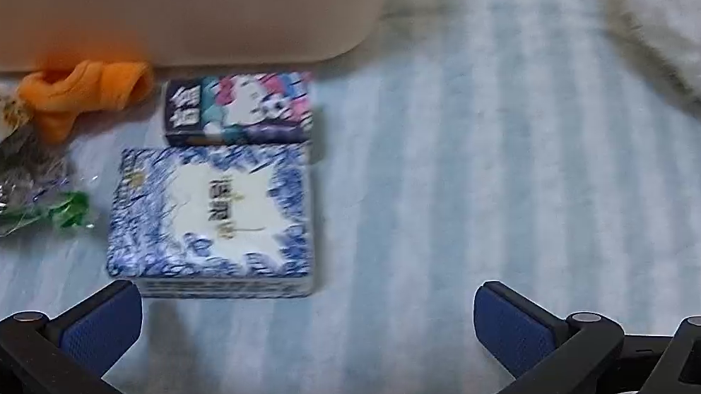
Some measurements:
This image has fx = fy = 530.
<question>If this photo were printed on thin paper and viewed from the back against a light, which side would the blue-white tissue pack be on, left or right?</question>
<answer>Right.</answer>
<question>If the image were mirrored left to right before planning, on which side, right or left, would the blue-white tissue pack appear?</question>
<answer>Right.</answer>
